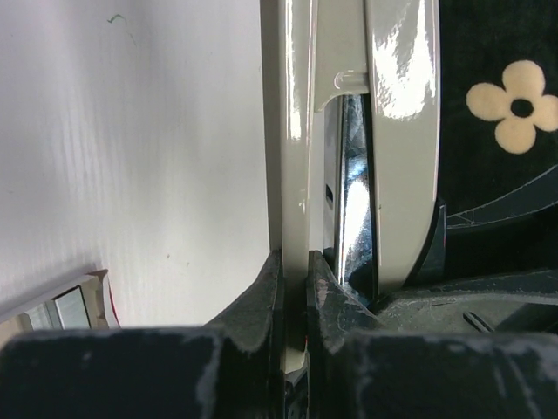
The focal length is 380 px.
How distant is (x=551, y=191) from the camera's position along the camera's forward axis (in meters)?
0.169

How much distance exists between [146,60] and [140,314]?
5.78 inches

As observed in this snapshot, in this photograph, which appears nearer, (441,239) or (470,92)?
(441,239)

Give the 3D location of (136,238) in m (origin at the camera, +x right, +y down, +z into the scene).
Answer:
(-0.082, 0.017, 0.221)

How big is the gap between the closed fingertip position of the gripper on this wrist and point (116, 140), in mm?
120

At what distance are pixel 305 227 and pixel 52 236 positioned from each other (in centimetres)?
13.5

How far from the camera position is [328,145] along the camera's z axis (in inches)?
4.38

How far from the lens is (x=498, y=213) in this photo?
16.6 centimetres

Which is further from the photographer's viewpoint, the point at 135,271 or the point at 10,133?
the point at 135,271

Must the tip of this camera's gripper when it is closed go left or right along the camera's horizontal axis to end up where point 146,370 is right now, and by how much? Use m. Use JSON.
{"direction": "left", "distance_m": 0.019}

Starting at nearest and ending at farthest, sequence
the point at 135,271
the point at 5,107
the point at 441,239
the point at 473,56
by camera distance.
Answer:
the point at 441,239
the point at 5,107
the point at 135,271
the point at 473,56

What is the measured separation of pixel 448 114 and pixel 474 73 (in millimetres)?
54

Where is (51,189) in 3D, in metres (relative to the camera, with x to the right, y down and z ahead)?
(-0.103, -0.009, 0.176)

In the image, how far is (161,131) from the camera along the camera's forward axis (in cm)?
22.7

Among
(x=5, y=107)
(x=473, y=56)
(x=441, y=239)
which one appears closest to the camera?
(x=441, y=239)

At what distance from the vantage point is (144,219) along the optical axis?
0.737 feet

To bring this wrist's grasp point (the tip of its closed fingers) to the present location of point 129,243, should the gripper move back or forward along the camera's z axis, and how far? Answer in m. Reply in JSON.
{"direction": "forward", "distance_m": 0.069}

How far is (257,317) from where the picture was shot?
0.273 ft

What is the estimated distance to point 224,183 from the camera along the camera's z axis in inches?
11.26

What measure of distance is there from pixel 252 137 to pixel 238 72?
51 millimetres

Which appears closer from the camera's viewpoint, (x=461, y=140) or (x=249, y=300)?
(x=249, y=300)

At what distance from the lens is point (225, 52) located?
0.266m

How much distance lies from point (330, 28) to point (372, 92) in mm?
20

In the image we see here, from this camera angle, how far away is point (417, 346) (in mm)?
32

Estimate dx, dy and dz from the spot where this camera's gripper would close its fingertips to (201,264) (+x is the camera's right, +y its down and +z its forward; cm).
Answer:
(-6.3, 2.1, 12.6)

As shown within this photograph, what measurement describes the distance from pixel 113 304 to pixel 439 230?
0.581ft

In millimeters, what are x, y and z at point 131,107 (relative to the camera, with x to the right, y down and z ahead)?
(-79, -55, 207)
